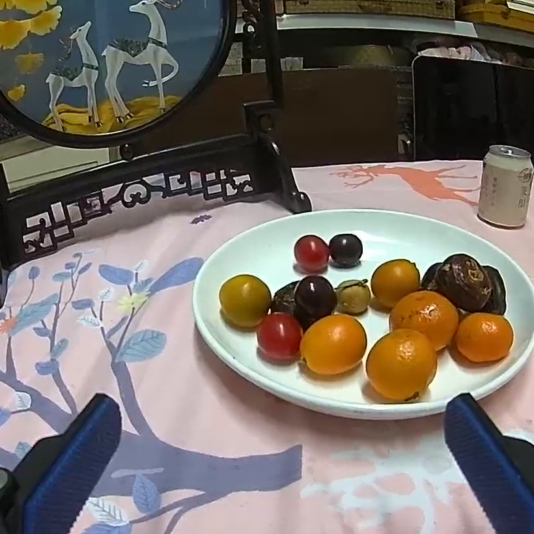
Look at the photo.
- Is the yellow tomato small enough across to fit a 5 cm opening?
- yep
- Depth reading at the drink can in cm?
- 39.7 cm
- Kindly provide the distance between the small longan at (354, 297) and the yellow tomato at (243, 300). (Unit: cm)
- 7.9 cm
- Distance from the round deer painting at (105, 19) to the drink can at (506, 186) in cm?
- 48.6 cm
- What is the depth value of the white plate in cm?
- 35.4 cm
